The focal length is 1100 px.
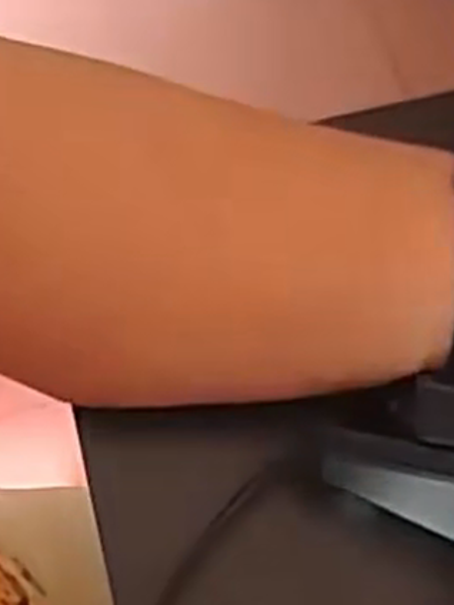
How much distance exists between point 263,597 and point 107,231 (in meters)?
0.118

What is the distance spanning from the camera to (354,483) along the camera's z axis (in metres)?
0.285

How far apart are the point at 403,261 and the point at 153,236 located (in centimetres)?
6.0

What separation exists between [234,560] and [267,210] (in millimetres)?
112

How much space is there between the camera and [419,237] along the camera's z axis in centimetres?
26.4

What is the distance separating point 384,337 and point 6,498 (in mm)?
313

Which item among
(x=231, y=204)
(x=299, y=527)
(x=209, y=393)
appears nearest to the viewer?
(x=231, y=204)

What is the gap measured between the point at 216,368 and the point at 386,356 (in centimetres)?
4.4

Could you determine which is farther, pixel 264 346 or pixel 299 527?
pixel 299 527

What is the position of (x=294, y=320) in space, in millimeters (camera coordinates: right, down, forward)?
(17, 4, 274)

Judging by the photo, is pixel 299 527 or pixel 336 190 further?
pixel 299 527

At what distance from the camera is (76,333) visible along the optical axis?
0.282 meters

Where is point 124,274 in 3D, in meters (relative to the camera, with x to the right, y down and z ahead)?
(-0.025, -0.007, 0.272)

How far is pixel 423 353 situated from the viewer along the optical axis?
27.8cm

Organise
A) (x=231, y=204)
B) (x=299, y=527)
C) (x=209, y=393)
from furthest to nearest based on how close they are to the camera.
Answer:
(x=299, y=527) > (x=209, y=393) > (x=231, y=204)

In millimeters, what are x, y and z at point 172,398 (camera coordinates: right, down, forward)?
(-15, 26, 299)

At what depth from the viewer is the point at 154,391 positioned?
0.977 ft

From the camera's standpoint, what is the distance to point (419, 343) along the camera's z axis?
27.6cm

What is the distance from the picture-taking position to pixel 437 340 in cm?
27.6

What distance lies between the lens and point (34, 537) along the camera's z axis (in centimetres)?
53.5

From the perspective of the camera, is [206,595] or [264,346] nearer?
[264,346]

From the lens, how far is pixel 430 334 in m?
0.274

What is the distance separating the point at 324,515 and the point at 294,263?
0.314 feet
